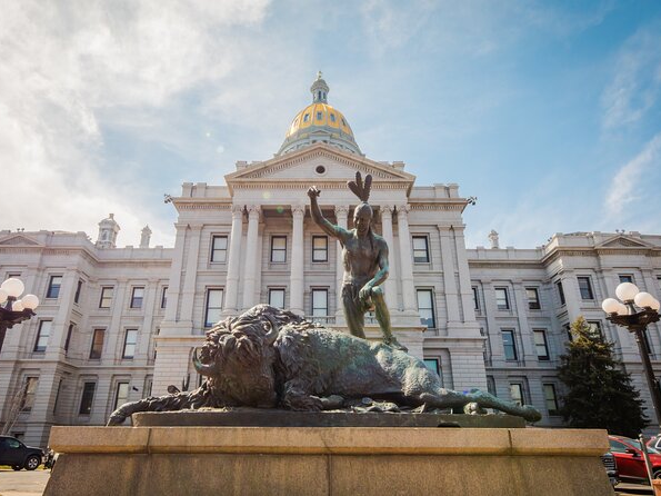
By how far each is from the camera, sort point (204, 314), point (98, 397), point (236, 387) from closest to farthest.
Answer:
point (236, 387), point (204, 314), point (98, 397)

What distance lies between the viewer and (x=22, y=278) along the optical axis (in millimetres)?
34288

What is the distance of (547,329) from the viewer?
3751 centimetres

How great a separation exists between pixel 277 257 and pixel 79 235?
754 inches

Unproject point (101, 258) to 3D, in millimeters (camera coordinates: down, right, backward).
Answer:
(955, -20949, -38710)

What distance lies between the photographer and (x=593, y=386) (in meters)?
27.7

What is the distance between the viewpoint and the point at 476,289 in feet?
127

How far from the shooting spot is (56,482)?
3.22m

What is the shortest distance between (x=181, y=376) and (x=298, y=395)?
969 inches

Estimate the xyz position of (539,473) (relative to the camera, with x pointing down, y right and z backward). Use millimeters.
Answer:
(1720, 1595, -3325)

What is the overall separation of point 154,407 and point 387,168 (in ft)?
92.1

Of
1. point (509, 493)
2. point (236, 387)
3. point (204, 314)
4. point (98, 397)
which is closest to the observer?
point (509, 493)

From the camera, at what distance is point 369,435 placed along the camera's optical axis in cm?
333

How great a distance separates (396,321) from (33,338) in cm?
2878

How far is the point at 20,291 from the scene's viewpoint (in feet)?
31.8

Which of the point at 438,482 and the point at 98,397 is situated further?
the point at 98,397

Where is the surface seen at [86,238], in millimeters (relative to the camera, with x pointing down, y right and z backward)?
(-839, -21463, -37102)

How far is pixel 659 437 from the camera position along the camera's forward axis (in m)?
15.5

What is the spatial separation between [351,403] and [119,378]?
3754 cm

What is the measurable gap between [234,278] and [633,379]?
99.4 ft

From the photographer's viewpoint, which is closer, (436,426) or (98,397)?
(436,426)

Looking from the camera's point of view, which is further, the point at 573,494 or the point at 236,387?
the point at 236,387

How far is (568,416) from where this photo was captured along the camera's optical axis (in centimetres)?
2868
